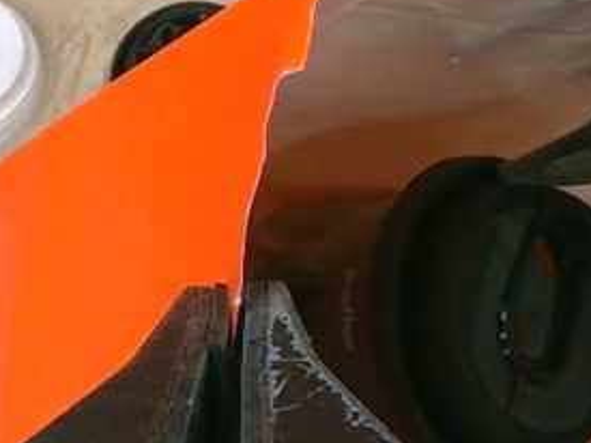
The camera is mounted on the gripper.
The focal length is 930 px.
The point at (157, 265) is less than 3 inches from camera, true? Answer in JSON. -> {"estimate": false}
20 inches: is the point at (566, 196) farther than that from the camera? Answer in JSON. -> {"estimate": false}
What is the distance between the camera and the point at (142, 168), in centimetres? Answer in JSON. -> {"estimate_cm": 17.3}
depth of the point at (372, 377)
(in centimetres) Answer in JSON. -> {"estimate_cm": 24.0}
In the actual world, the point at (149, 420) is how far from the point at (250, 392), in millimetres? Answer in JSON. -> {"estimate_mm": 13}
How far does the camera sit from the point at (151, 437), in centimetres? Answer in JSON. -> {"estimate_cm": 8.8}
